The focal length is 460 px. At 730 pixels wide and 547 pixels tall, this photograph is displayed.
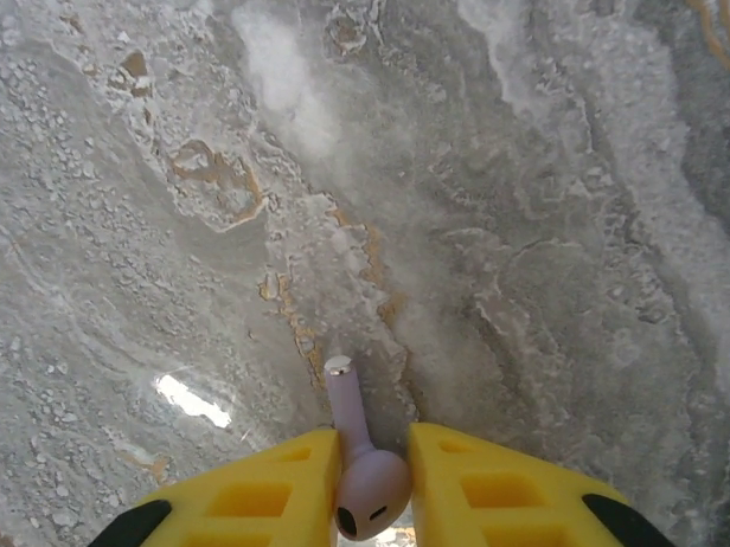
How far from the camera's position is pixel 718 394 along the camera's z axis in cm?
8.0

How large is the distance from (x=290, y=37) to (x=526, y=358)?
3.00 inches

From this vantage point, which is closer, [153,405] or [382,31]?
[382,31]

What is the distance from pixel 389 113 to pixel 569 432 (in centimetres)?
6.9

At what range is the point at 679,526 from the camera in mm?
85

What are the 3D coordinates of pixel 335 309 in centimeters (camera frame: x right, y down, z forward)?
(-0.6, 0.7, 9.4)

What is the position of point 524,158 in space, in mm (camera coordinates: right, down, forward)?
(29, -21, 83)

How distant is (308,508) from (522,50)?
0.08m

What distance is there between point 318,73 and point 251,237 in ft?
0.11

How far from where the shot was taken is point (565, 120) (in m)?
0.08

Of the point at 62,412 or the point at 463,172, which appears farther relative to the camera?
the point at 62,412

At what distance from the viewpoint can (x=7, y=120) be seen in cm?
10.5

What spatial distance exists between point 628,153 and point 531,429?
2.10 inches

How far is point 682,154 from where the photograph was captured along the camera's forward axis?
7.7 centimetres

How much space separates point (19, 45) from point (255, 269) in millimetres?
73

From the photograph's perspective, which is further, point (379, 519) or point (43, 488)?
point (43, 488)

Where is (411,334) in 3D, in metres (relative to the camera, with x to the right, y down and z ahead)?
(0.009, 0.012, 0.091)

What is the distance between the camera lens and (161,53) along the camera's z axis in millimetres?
95

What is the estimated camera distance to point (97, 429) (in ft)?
0.36

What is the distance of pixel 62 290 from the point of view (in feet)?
0.35

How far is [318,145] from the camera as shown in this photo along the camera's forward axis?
3.55 inches
